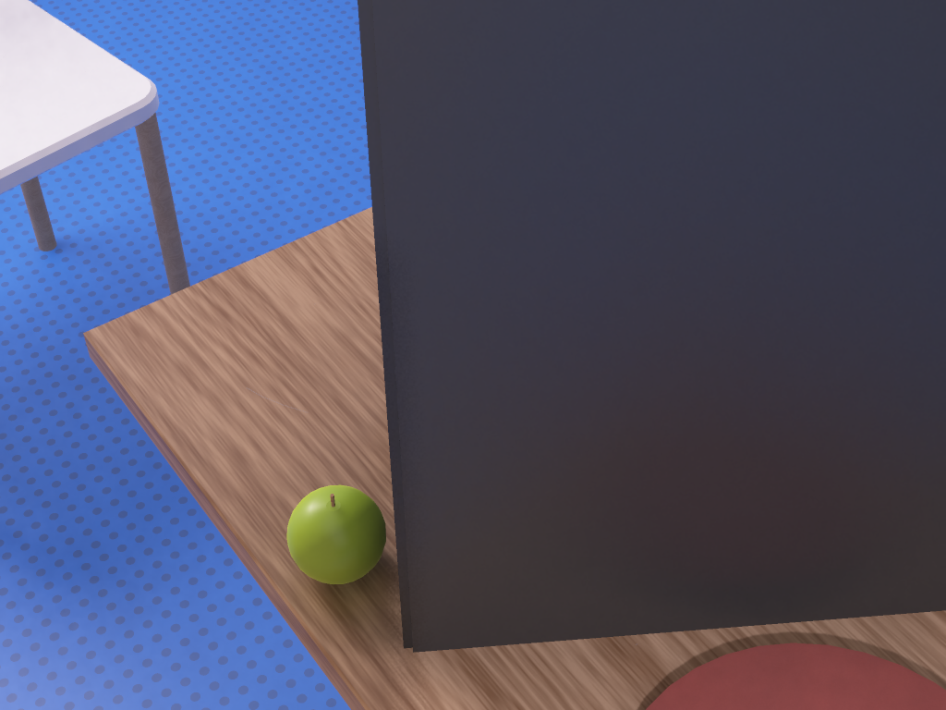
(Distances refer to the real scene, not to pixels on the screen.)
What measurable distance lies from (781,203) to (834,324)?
89 millimetres

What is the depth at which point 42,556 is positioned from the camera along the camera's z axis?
1.722m

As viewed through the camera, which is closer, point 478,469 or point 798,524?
point 478,469

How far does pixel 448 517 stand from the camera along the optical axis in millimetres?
771

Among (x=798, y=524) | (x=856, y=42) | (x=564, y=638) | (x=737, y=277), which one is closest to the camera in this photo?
(x=856, y=42)

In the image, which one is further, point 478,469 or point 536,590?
point 536,590

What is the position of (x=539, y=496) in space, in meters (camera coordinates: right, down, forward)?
(0.037, 0.079, 0.765)

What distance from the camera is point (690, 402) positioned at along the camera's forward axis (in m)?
0.722

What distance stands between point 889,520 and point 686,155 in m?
0.313

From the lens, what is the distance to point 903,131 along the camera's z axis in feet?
1.998

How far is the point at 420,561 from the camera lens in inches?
31.37

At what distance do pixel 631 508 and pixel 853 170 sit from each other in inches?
9.72

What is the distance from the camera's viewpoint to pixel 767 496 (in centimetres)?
78.3

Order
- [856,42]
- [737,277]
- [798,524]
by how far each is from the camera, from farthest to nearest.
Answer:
[798,524] > [737,277] > [856,42]

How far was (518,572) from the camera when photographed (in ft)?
2.667

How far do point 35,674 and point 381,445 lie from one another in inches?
32.20

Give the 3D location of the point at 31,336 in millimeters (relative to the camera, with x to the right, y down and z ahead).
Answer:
(-644, -26, 2005)

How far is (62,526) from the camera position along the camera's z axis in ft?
5.758

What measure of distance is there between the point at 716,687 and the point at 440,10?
46.6cm

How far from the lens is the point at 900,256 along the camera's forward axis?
66.2 centimetres

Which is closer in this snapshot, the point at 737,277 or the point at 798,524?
the point at 737,277

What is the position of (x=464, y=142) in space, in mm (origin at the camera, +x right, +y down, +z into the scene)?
(-4, -91, 592)

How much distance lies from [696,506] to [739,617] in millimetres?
122
